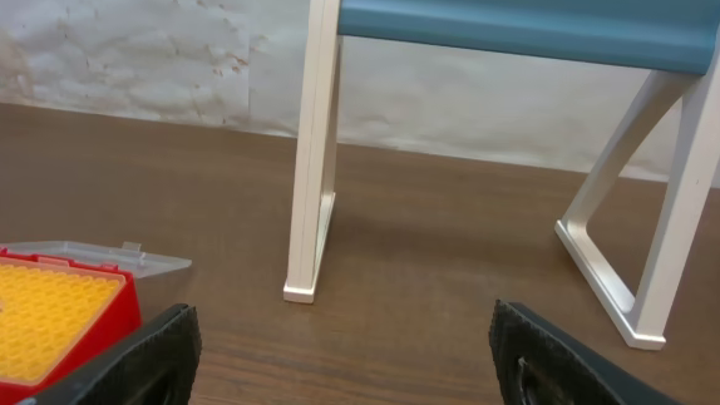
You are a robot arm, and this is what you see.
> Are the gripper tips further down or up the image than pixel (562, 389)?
up
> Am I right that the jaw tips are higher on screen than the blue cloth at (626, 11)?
no
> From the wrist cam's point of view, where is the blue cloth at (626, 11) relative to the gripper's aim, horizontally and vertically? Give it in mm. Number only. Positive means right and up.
[189, 44]
